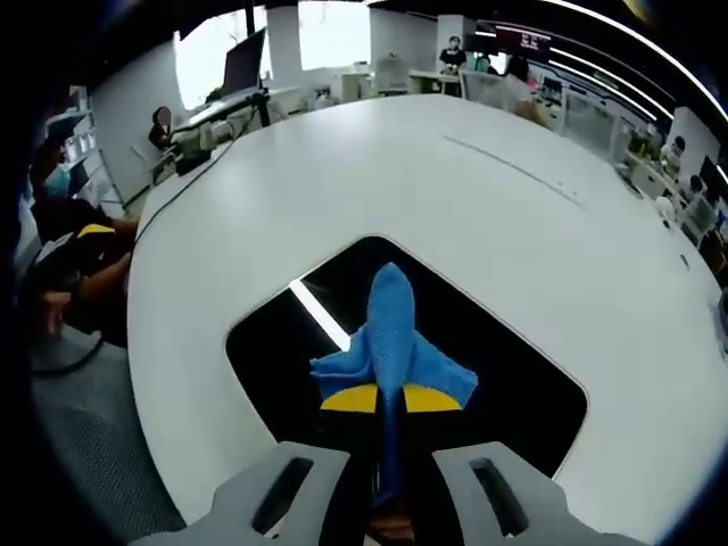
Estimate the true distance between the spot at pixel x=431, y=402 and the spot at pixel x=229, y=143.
0.709m
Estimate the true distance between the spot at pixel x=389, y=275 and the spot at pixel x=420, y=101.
0.830m
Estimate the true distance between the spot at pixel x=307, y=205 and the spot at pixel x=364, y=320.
0.158m
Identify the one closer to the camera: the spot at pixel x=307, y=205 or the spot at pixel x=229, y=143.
the spot at pixel x=307, y=205
